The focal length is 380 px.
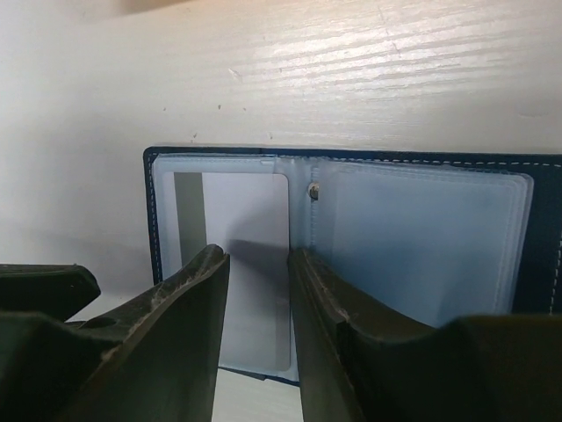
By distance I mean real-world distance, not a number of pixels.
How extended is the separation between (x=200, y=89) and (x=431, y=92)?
89 millimetres

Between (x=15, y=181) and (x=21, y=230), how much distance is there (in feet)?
0.10

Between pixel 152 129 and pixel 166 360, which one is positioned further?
pixel 152 129

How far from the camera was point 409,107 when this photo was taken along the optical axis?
0.13 m

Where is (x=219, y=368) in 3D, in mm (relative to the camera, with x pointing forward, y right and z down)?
(190, -31, 79)

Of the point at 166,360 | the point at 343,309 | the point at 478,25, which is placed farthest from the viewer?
the point at 478,25

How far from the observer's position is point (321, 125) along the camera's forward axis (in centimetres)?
14.0

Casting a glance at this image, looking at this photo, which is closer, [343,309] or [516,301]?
[343,309]

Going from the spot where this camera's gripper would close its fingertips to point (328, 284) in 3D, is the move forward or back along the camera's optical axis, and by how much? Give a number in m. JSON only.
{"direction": "back", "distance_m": 0.048}

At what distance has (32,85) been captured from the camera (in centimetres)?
19.4

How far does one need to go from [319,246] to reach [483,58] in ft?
0.27

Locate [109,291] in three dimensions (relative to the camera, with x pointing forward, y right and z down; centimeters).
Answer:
(20.7, -9.6, 4.5)

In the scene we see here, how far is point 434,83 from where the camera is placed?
12.3cm

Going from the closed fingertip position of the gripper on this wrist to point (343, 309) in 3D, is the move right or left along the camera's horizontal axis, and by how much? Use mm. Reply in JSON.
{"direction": "right", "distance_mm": 23}

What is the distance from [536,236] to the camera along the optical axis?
0.12 m

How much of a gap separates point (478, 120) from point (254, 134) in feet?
0.26

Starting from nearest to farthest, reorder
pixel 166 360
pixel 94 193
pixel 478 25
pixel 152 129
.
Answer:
1. pixel 166 360
2. pixel 478 25
3. pixel 152 129
4. pixel 94 193

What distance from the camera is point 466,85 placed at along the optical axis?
0.12m

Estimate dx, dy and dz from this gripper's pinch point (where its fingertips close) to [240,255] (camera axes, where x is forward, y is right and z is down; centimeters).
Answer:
(1.3, -0.9, 0.1)

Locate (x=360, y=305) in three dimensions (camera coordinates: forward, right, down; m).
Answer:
(0.087, 0.018, 0.021)

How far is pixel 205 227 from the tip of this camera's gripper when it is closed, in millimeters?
32

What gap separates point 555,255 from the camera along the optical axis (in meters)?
0.12

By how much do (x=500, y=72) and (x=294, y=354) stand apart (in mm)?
131

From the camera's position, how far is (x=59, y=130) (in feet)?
0.64

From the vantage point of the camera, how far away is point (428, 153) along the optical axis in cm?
12.8

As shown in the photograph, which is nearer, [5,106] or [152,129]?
[152,129]

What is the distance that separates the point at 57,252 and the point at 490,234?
22.2 centimetres
